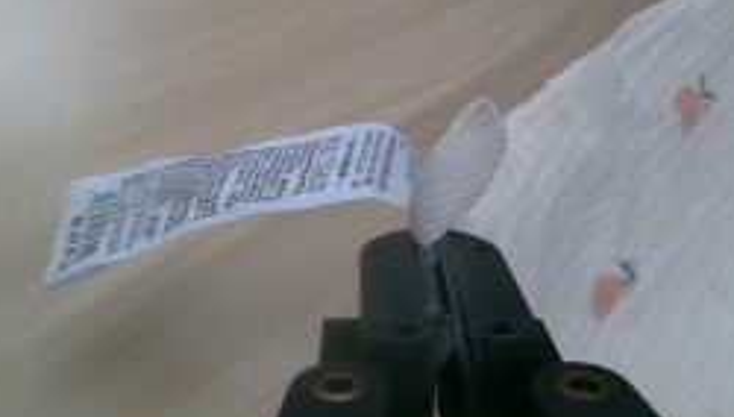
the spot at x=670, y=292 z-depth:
22.3 cm.
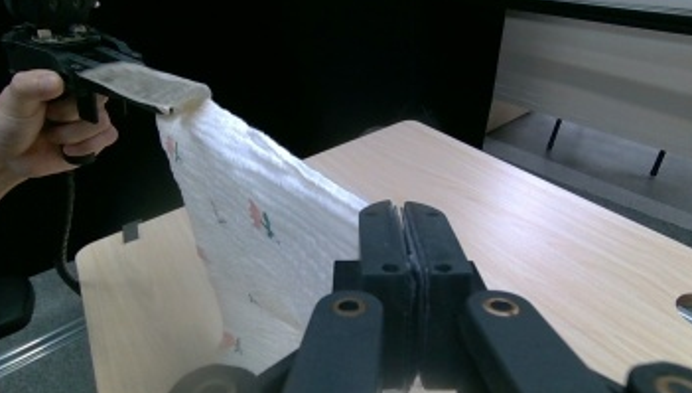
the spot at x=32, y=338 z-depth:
138.1 cm.
